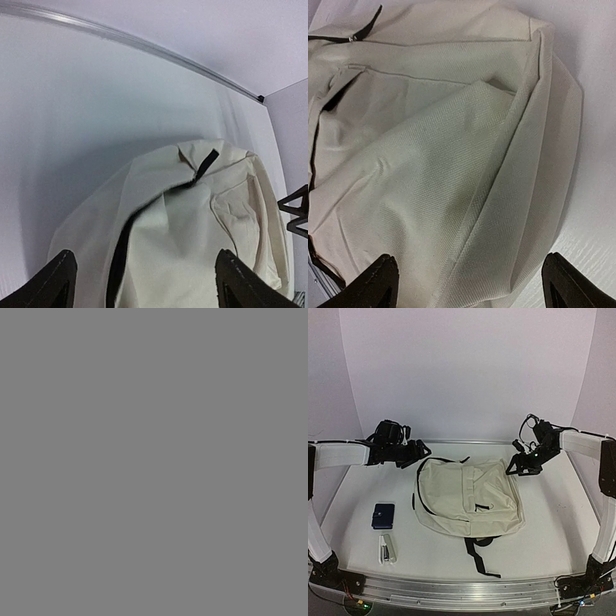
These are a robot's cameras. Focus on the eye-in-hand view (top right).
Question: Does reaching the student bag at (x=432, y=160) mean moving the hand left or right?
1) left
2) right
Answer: 1)

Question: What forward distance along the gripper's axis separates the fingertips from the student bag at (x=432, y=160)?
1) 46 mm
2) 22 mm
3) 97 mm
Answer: 1)

